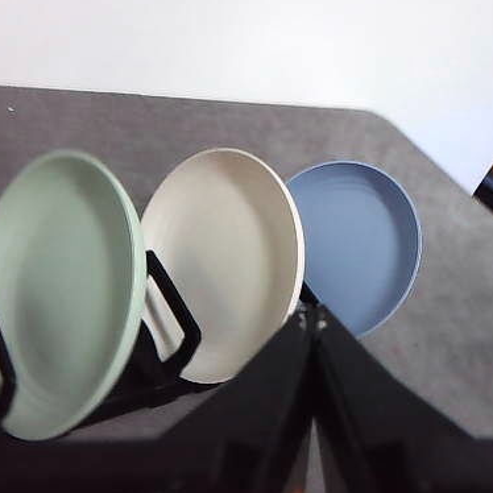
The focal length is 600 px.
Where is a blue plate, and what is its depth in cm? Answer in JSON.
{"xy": [359, 214], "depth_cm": 63.6}
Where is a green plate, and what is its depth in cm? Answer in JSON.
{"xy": [59, 260], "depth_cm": 46.4}
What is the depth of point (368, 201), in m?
0.634
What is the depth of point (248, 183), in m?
0.520
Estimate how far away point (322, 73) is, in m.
1.089
